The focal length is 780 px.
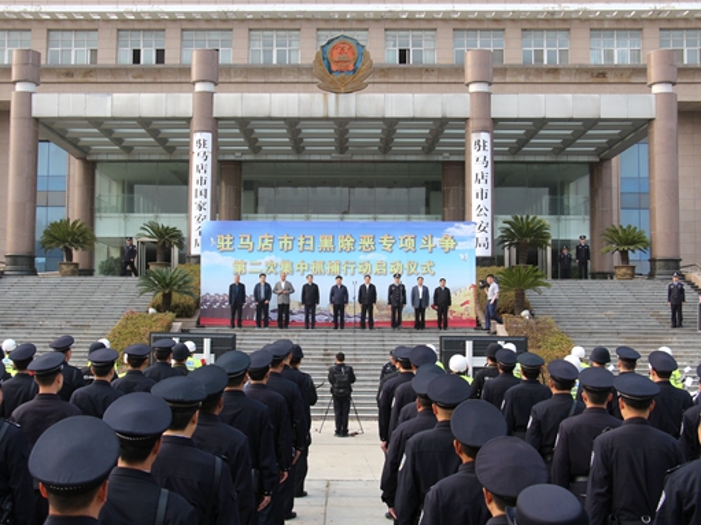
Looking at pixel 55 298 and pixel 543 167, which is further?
pixel 543 167

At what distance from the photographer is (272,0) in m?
38.6

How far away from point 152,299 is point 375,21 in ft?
66.8

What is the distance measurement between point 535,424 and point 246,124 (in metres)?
26.7

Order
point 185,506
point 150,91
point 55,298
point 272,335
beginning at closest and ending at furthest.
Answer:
point 185,506 → point 272,335 → point 55,298 → point 150,91

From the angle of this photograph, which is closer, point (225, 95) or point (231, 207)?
point (225, 95)

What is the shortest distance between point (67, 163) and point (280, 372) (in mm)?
34707

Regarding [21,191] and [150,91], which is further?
[150,91]

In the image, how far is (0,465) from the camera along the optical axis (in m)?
5.11

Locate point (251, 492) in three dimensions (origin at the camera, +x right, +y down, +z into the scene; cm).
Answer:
(-63, 146, 491)

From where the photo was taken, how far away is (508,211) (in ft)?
131

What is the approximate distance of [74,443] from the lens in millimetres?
2969

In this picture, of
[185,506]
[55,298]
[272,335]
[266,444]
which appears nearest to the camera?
[185,506]

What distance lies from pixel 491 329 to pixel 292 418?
15.9 metres

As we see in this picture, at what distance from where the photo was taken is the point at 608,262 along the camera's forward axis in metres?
38.8

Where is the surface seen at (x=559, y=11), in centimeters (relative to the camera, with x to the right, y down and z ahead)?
(1018, -1227, 3804)

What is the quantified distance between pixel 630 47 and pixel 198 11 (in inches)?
845

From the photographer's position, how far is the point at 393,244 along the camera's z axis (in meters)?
24.0

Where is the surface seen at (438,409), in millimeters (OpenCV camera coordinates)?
(600, 1004, 5316)

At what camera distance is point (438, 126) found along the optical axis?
32.3 metres

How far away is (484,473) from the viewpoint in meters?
3.40

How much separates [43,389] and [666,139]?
28.3 meters

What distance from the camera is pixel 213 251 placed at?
78.2ft
